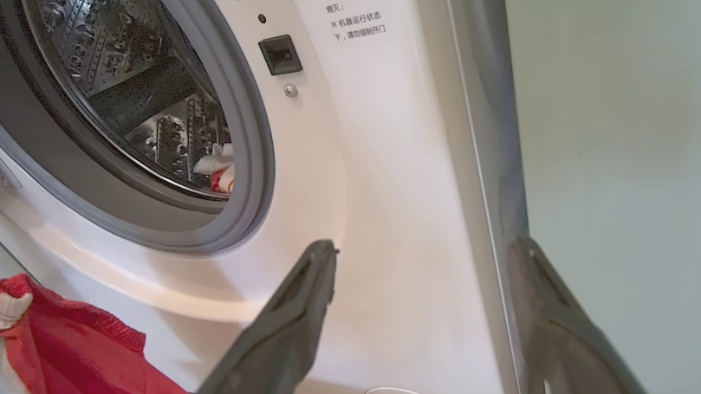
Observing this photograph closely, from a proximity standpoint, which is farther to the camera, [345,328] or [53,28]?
[53,28]

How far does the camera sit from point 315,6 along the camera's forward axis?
21.6 cm

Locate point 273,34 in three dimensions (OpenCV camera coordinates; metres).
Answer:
(-0.045, -0.098, 0.259)

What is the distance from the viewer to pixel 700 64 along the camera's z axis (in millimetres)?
163

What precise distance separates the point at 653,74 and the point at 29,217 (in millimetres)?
624

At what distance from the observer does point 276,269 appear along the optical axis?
421 millimetres

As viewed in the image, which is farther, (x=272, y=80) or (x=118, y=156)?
(x=118, y=156)

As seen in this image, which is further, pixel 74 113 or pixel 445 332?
pixel 74 113

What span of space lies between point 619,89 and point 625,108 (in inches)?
0.44

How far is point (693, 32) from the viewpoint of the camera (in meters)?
0.157

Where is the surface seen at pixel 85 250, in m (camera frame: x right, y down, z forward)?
(-0.306, 0.063, 0.538)

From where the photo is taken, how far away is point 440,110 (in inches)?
8.90

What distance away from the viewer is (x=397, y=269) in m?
0.320

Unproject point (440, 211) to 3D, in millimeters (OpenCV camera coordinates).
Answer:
(59, 11, 268)

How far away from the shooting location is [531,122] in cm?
21.1

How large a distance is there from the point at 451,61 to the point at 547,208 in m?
0.106

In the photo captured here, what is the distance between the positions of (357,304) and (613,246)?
212mm

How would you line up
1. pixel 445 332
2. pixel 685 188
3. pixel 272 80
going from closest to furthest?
pixel 685 188
pixel 272 80
pixel 445 332

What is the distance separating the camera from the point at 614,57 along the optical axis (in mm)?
177

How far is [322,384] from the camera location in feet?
1.636

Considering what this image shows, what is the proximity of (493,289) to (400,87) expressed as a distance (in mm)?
174

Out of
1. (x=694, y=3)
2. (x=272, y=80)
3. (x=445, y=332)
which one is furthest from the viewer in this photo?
(x=445, y=332)

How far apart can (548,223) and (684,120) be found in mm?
95
